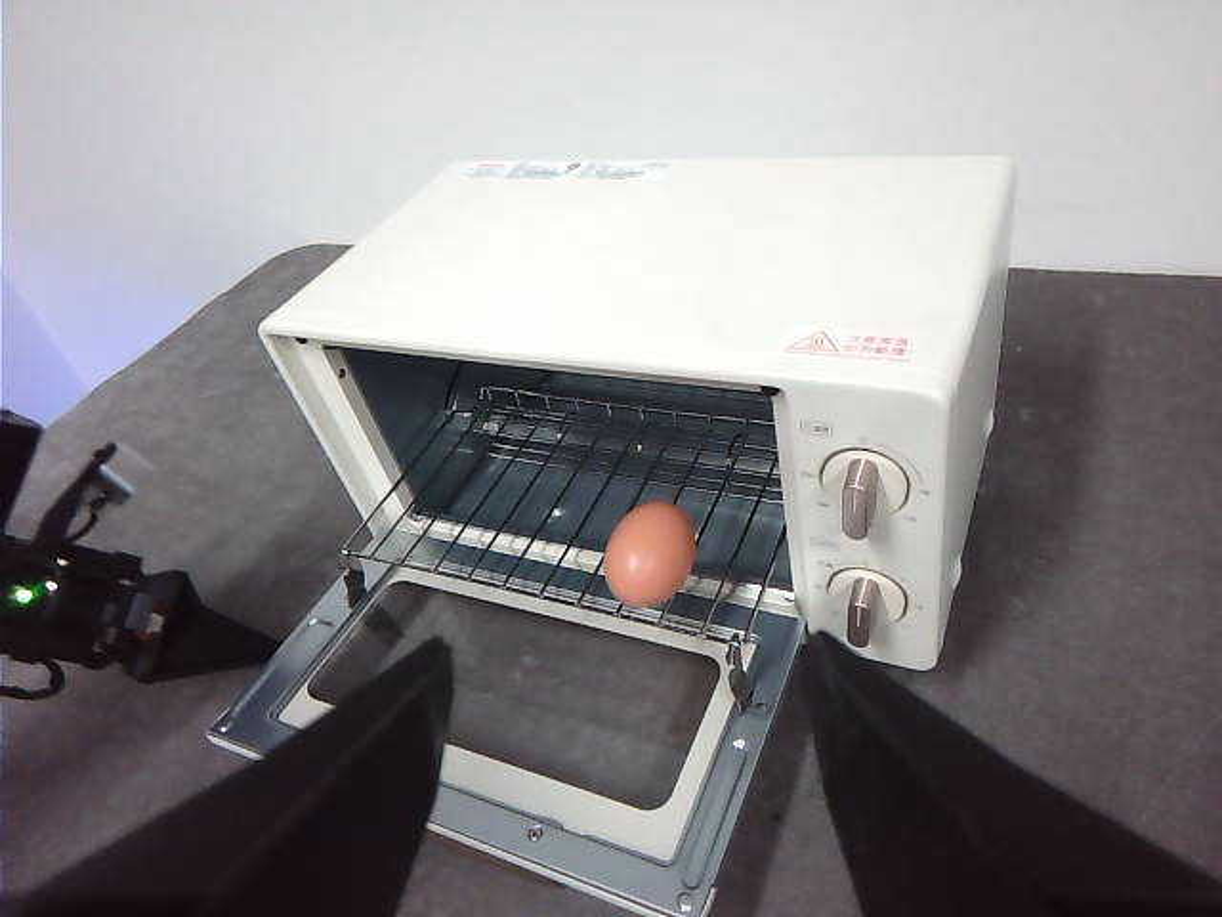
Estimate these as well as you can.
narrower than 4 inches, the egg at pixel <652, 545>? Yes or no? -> Yes
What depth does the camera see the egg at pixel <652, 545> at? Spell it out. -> Seventeen inches
